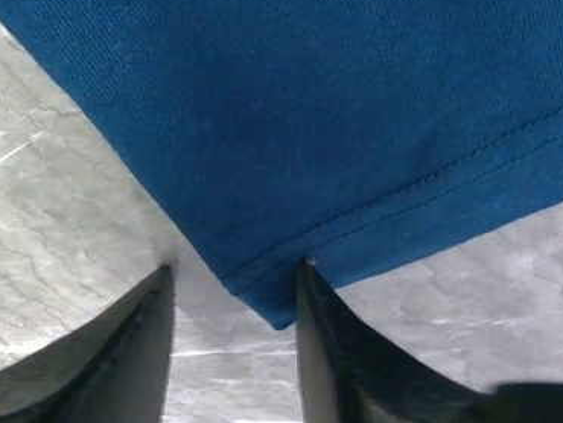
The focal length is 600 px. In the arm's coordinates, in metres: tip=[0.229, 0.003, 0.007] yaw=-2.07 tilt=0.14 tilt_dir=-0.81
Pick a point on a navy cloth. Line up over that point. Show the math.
Navy cloth: at (358, 55)
Spot straight below the gripper: (232, 279)
Gap right in the image: about 0.025 m
Gap up in the image: about 0.061 m
Image right, in the arm's axes = (cos(yaw), sin(yaw)) = (cos(-2.07), sin(-2.07)) = (-0.479, -0.878)
Image up, in the arm's axes = (-sin(yaw), cos(yaw)) = (0.878, -0.479)
Move = gap right * image right + gap up * image up = 0.025 * (-0.479, -0.878) + 0.061 * (0.878, -0.479) = (0.042, -0.051) m
Goal = tip + move = (0.229, 0.003) + (0.042, -0.051) = (0.271, -0.048) m
Length of the move = sqrt(0.042^2 + (-0.051)^2) = 0.066 m
Lined up already (within 0.02 m)? 0.066 >= 0.02, so no
